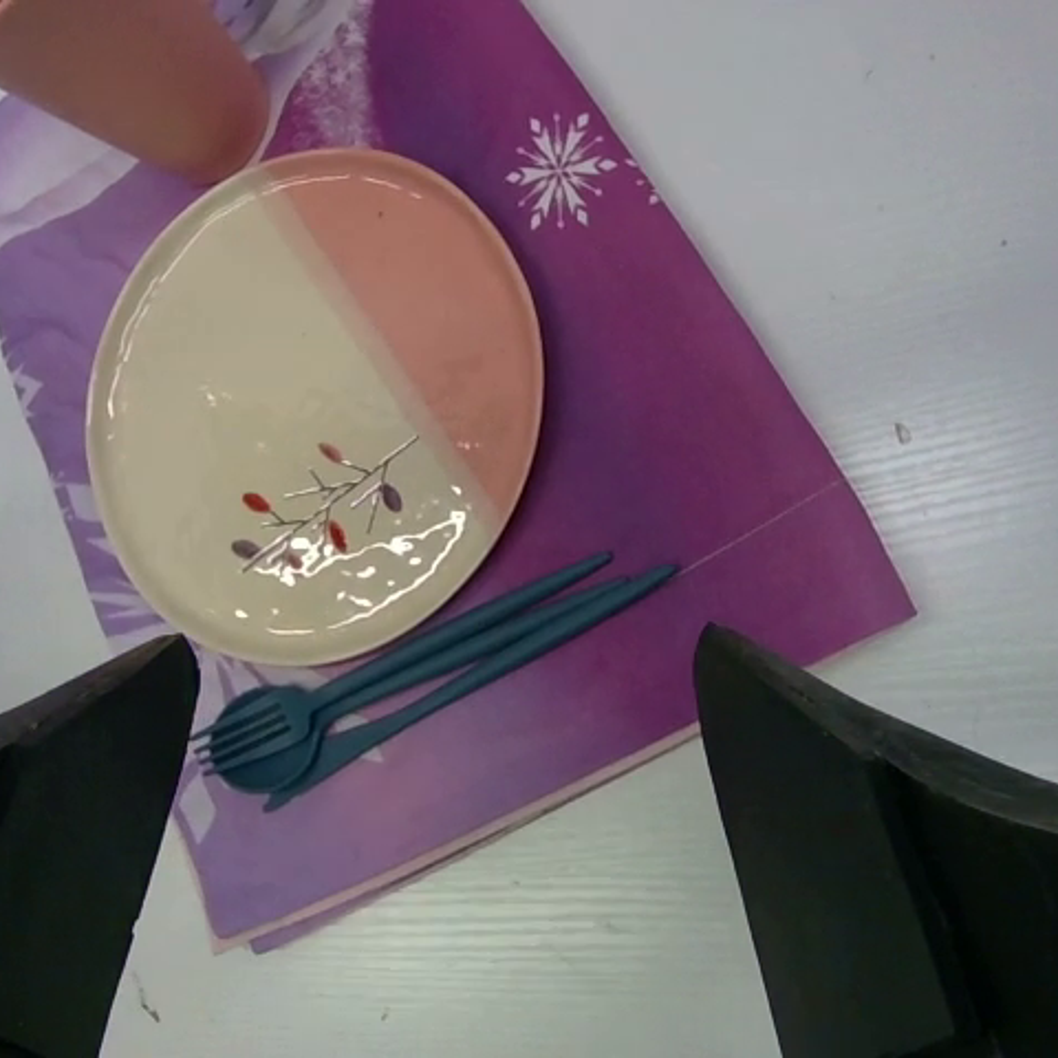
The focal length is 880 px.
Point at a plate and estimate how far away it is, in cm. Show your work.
Location: (316, 397)
Edges: (314, 153), (314, 664)
Apparent size = 664 − 153 = 511 px
True size ≈ 20.8 cm
Distance from the camera = focal length × true size / apparent size = 880 × 20.8 / 511 = 35.8 cm
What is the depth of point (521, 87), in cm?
32.7
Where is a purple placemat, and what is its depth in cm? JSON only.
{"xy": [682, 457], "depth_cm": 29.7}
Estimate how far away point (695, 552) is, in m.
0.293
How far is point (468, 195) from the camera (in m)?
0.336
